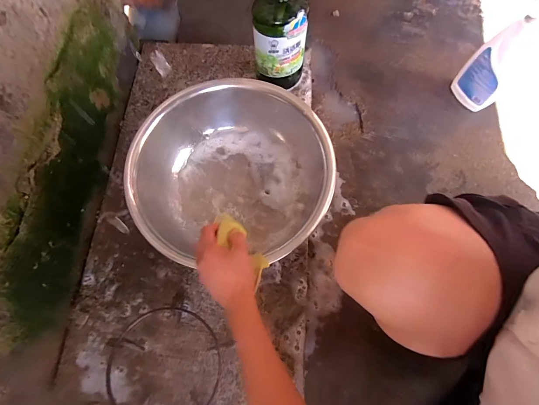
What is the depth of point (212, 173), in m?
0.506
